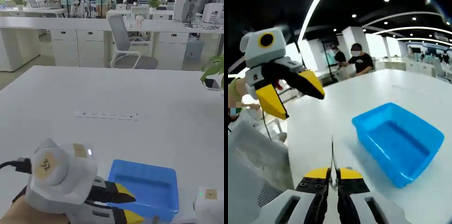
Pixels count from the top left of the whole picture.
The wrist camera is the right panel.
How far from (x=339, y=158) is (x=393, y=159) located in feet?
0.366

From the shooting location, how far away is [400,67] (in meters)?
2.571

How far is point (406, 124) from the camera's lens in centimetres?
19.2

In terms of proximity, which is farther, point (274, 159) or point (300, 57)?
point (300, 57)

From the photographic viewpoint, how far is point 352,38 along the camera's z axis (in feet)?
9.938

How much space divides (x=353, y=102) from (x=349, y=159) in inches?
10.52

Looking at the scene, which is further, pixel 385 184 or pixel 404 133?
pixel 404 133

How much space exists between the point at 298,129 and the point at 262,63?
0.855 ft

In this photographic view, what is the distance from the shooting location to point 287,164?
20.8cm

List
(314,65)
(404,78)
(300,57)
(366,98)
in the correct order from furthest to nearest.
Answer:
(314,65)
(300,57)
(404,78)
(366,98)

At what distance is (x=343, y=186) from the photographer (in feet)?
0.201

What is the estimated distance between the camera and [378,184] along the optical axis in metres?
0.122

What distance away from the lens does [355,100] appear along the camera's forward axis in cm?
42.6

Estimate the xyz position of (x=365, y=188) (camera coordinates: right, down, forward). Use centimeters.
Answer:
(2.0, 5.6, 5.6)

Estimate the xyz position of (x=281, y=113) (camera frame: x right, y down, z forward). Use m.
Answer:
(-0.051, 0.001, 0.076)

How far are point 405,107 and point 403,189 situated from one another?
0.271m

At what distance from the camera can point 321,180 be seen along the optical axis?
67 millimetres
